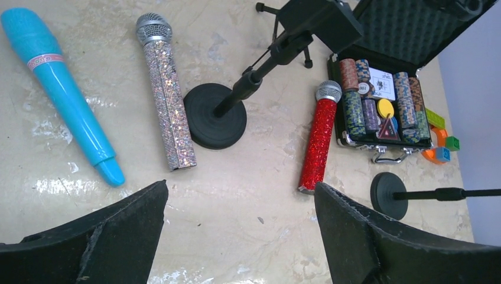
Prompt: Left or right of the claw is the blue microphone at (62, 97)?
Response: Left!

Prompt: Where does the red microphone at (318, 145) sit laterally compared with the fingertips?
Response: About 12.5 cm right.

Prompt: what's the forward distance to the blue microphone at (62, 97) from the fingertips along the tool axis
Response: Approximately 15.9 cm.

Prompt: would 10 cm of forward travel leave the gripper short of the red microphone at (318, 145)
Response: yes

